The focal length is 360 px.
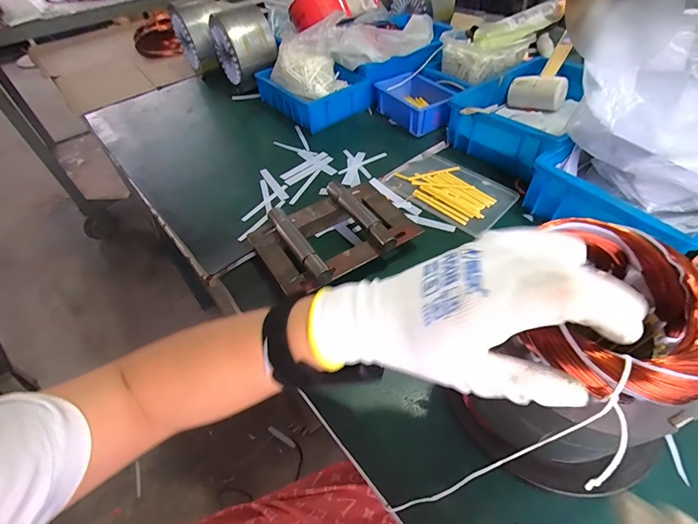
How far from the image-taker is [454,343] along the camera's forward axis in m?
0.194

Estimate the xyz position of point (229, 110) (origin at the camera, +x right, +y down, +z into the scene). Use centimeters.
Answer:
(-26.6, -33.9, 79.7)

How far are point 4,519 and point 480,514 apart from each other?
0.322 m

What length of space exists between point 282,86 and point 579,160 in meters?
0.538

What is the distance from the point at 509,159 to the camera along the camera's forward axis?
56.2cm

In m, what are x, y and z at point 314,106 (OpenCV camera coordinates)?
(-0.062, -0.280, 0.645)

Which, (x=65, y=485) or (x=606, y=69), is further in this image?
(x=606, y=69)

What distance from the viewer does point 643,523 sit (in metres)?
0.198

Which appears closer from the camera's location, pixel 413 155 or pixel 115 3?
pixel 413 155

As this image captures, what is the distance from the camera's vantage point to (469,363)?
0.644 feet

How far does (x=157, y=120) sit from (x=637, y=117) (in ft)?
2.795

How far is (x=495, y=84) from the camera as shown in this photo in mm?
643

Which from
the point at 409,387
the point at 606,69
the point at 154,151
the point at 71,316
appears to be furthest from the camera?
the point at 71,316

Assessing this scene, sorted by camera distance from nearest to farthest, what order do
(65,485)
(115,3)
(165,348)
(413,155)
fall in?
(65,485)
(165,348)
(413,155)
(115,3)

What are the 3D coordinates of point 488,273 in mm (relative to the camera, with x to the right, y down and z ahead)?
(73, 6, 188)

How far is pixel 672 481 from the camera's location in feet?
1.015

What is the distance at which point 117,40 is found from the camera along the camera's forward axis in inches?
46.48

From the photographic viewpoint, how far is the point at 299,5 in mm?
785

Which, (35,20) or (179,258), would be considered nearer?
(35,20)

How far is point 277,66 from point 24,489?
722 mm

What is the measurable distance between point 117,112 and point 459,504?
3.188 ft

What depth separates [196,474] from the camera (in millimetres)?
1024

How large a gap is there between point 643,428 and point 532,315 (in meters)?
0.148
